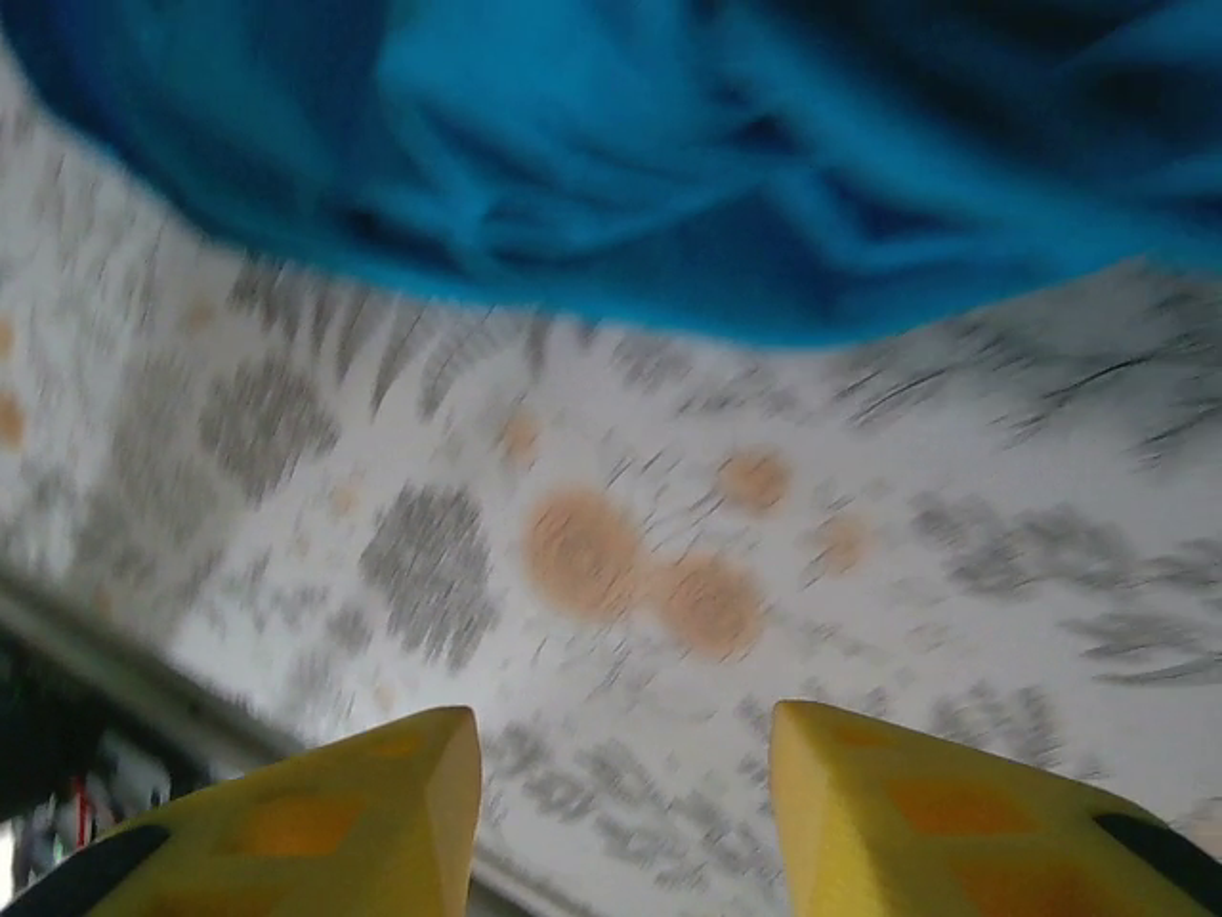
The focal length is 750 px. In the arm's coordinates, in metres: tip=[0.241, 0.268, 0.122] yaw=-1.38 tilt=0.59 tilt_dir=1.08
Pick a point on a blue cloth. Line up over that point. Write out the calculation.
Blue cloth: at (766, 170)
Where the gripper would land: (819, 563)
Gap right in the image: about -0.006 m
Gap up in the image: about 0.093 m
Image right, in the arm's axes = (cos(yaw), sin(yaw)) = (cos(-1.38), sin(-1.38)) = (0.190, -0.982)
Image up, in the arm's axes = (-sin(yaw), cos(yaw)) = (0.982, 0.190)
Move = gap right * image right + gap up * image up = -0.006 * (0.190, -0.982) + 0.093 * (0.982, 0.190) = (0.090, 0.024) m
New position = tip + move = (0.241, 0.268) + (0.090, 0.024) = (0.331, 0.292) m
Distance to move = sqrt(0.090^2 + 0.024^2) = 0.093 m
Lined up before the move (within 0.02 m)? 0.093 >= 0.02, so no
